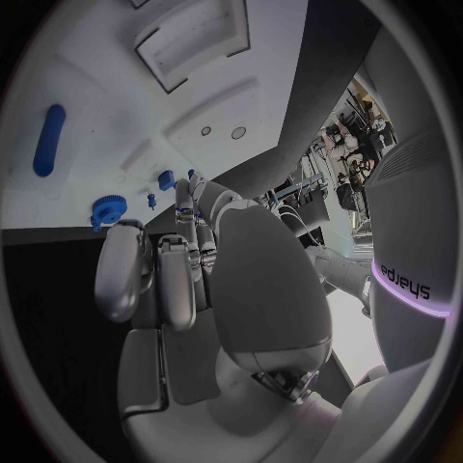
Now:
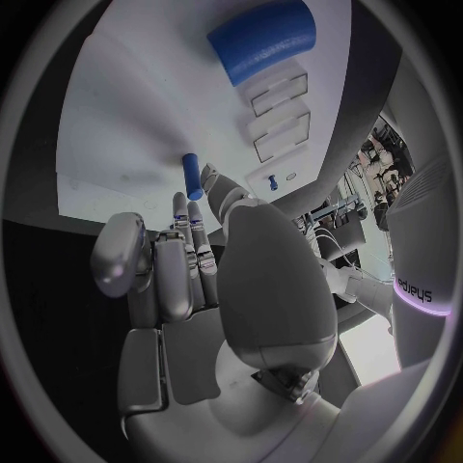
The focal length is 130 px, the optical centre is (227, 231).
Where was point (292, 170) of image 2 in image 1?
[240, 124]
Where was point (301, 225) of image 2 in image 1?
[265, 204]
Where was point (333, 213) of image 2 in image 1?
[296, 192]
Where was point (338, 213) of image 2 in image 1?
[301, 192]
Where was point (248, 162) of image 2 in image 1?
[163, 107]
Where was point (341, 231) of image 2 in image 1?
[305, 209]
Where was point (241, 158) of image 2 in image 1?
[149, 101]
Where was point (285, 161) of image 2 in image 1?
[225, 104]
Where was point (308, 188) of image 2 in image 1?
[267, 158]
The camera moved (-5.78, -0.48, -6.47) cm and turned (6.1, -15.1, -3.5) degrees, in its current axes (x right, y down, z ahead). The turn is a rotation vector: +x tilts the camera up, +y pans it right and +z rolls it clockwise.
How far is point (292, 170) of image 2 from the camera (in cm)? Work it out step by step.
Match in image 1: (240, 124)
Lens distortion: too large to triangulate
Depth by eye ≈ 21.7 cm
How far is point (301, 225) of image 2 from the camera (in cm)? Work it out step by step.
Match in image 1: (265, 204)
Lens distortion: too large to triangulate
Depth by eye ≈ 152.6 cm
